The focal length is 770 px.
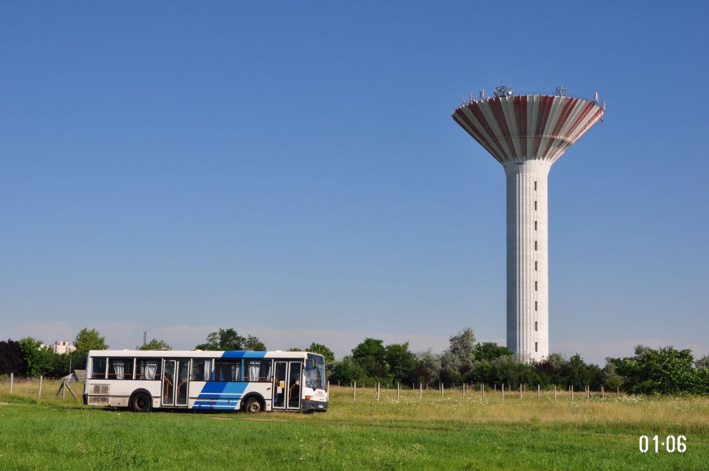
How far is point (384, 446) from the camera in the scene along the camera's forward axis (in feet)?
72.1

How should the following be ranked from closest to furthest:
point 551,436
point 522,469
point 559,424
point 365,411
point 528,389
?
1. point 522,469
2. point 551,436
3. point 559,424
4. point 365,411
5. point 528,389

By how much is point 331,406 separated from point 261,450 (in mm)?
21844

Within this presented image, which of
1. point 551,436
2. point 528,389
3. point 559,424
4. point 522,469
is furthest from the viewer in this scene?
point 528,389

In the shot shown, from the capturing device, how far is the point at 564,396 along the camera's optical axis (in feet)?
193

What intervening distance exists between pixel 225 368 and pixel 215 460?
17.9 meters

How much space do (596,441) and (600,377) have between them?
175 ft

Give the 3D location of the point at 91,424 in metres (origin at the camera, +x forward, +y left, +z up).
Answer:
(27.17, 9.24, -6.64)

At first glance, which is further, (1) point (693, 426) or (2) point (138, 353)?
(2) point (138, 353)

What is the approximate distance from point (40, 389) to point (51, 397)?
96cm

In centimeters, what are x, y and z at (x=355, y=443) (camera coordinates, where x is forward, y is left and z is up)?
(2283, -3, -614)

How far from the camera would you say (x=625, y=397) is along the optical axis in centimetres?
4912

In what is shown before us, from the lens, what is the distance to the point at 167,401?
3759cm

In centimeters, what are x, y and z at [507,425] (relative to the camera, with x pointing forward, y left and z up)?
(3281, -650, -804)

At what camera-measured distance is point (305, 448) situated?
21078 mm

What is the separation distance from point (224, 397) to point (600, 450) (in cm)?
1980

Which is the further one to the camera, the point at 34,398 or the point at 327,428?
the point at 34,398

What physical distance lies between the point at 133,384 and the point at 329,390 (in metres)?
24.2

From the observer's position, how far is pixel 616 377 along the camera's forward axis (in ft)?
244

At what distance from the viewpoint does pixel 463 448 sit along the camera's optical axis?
22.4m

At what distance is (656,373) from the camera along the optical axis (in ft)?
197

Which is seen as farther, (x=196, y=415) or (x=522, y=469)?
(x=196, y=415)

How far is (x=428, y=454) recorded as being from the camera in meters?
20.7
